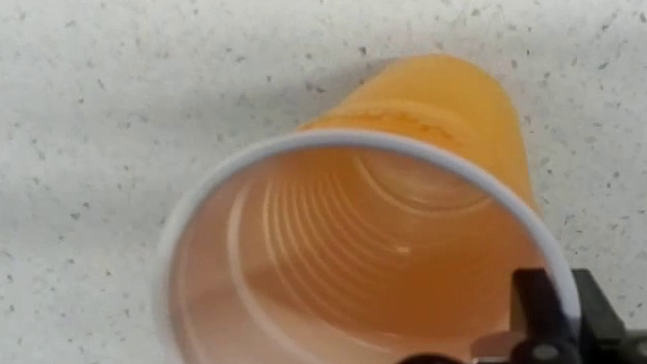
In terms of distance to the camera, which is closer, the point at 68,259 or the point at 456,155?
the point at 456,155

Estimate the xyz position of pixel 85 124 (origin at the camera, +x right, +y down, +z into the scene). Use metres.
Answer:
(-0.088, -0.021, 0.297)

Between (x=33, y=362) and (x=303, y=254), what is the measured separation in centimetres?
18.8

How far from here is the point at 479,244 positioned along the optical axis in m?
0.218

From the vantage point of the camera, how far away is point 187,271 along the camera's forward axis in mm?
179

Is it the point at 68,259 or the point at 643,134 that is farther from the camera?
the point at 68,259

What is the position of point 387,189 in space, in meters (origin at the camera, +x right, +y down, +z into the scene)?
(0.020, 0.002, 0.233)

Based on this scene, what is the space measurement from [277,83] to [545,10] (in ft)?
0.317

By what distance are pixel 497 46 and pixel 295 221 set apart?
99 mm

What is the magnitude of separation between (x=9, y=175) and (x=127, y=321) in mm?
73

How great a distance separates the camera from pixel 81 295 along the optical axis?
32.3cm

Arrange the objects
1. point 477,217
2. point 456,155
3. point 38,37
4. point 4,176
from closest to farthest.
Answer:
point 456,155 → point 477,217 → point 38,37 → point 4,176

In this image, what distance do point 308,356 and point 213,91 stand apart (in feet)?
0.390

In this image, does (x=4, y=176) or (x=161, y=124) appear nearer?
(x=161, y=124)

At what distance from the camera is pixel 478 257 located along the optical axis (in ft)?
0.707

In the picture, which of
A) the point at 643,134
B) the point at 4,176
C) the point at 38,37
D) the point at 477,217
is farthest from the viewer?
the point at 4,176

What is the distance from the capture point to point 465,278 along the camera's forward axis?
0.213 meters

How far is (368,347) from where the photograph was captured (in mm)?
204

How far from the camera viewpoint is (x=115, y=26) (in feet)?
0.921

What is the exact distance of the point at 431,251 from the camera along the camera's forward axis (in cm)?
22.2

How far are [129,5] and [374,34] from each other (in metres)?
0.086

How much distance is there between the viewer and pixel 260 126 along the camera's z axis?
0.282 meters

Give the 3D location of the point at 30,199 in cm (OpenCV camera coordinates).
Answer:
(-11.4, 0.8, 31.3)
